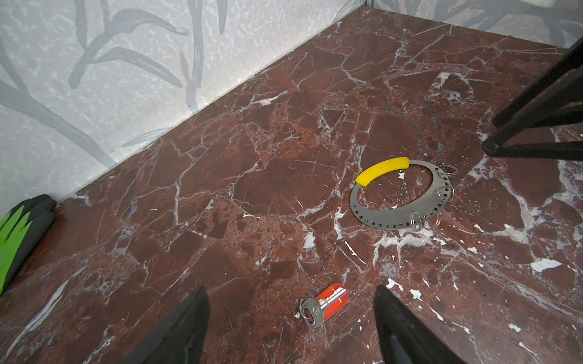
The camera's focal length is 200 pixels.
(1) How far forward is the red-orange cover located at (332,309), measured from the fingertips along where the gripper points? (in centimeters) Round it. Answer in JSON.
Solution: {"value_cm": 8}
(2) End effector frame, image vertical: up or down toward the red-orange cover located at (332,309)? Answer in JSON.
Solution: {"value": "down"}
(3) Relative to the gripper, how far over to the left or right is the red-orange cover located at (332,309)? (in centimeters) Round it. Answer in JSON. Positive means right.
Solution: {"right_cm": 5}
